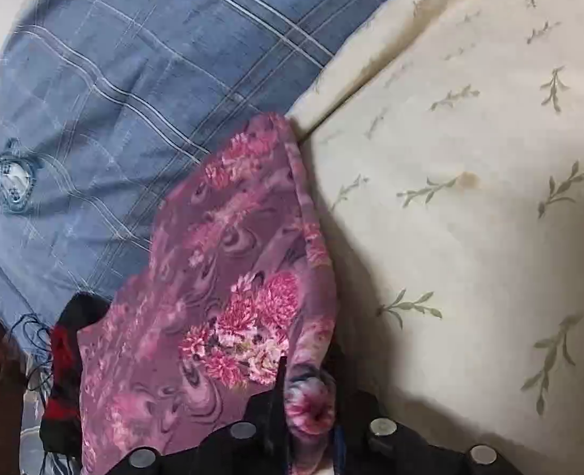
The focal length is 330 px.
The camera is separated from the cream pillow at pixel <543, 193> by 3.1 inches.
The distance between the camera and the point at <33, 347> comes out to 22.0 inches.
Out of the point at <60, 297> and the point at <257, 139>, closest to the camera is the point at <257, 139>.
